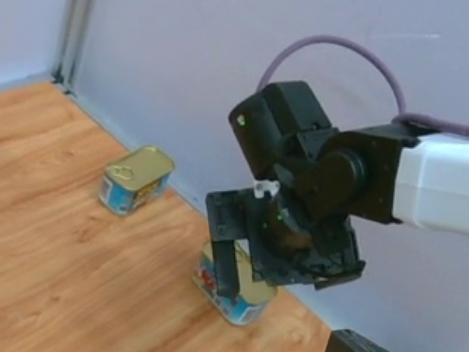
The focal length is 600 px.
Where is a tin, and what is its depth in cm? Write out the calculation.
Pixel: (135, 178)
Edge pixels: (102, 199), (168, 158)
Size in pixels = sqrt((168 - 102)^2 + (199 - 158)^2) = 78 px
Real size: about 10.6 cm
Depth = focal length * real size / size in pixels = 600 * 10.6 / 78 = 81.5 cm
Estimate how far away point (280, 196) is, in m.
0.462
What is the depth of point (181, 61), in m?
0.818
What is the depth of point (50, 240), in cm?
69.8
